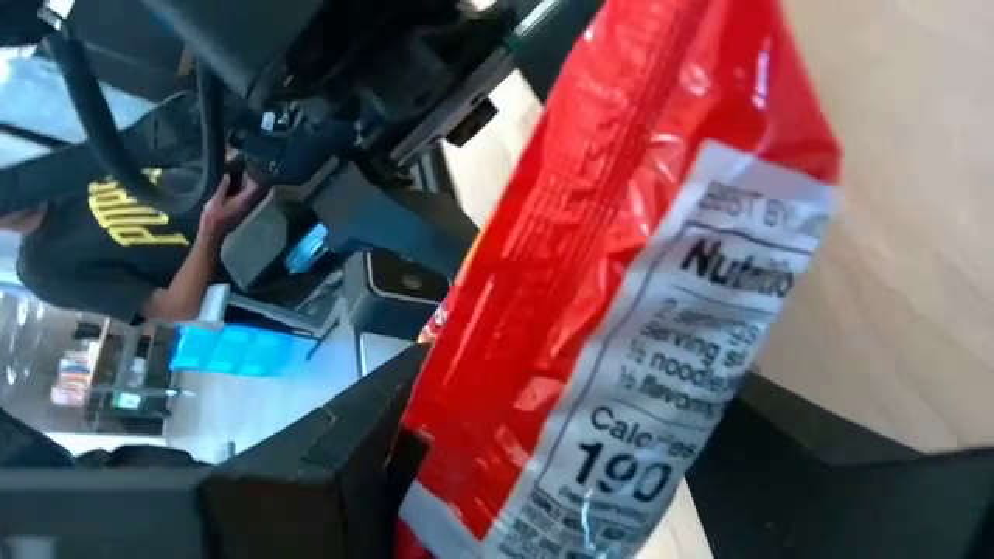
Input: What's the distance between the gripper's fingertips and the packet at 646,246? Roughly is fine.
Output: 5cm
